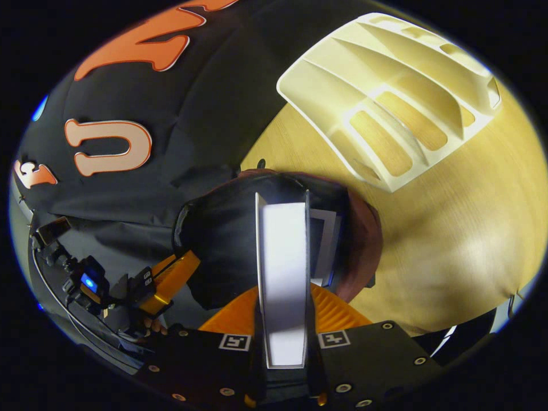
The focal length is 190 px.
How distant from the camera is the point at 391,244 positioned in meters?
0.256

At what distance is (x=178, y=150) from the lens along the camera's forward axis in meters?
0.523

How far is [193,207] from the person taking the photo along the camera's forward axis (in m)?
0.214

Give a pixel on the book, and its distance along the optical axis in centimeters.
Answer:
(282, 257), 10.7 centimeters

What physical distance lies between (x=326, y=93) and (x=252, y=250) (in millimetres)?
346

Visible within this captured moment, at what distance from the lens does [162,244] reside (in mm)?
699

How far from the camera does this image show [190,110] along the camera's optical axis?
391 millimetres

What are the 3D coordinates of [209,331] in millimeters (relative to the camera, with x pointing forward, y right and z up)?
(64, -31, -67)

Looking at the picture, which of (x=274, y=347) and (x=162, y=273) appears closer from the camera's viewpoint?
(x=274, y=347)

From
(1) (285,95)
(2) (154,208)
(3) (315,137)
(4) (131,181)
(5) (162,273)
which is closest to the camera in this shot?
(5) (162,273)

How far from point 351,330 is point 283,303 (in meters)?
0.052

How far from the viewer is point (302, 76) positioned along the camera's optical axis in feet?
0.793

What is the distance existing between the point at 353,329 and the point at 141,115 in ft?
1.842

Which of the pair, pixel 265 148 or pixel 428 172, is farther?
pixel 265 148

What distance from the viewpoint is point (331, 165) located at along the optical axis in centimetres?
38.7

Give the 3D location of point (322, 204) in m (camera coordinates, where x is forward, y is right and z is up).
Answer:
(0.332, 0.090, 0.003)

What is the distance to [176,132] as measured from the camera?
441 millimetres
